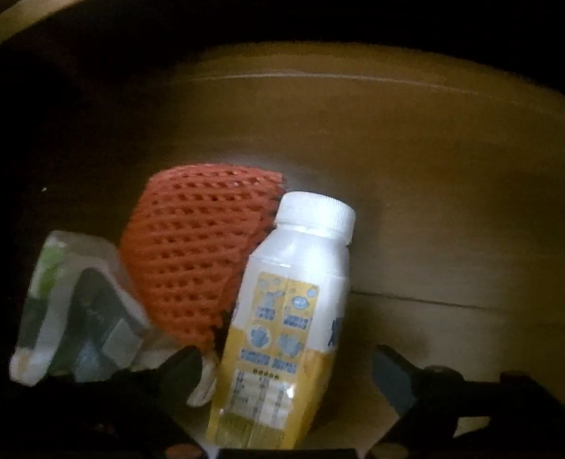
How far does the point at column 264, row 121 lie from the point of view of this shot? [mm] 230mm
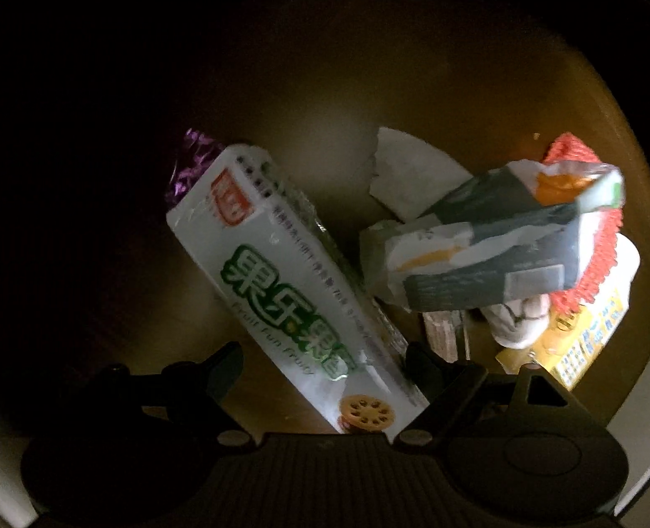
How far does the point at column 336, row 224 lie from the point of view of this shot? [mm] 153mm
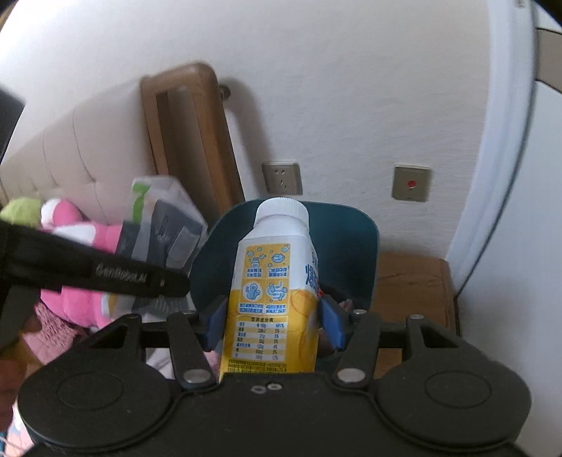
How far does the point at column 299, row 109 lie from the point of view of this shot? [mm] 437mm
